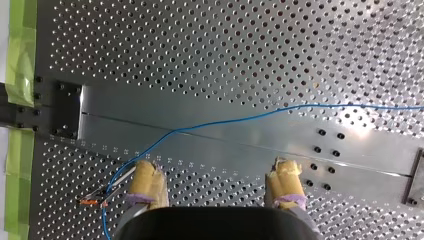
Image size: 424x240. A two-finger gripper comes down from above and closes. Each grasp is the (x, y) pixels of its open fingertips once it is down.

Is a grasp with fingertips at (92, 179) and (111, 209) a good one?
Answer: Yes

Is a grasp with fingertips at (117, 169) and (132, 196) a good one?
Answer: No

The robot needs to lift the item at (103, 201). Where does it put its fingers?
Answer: [[96, 180], [113, 207]]

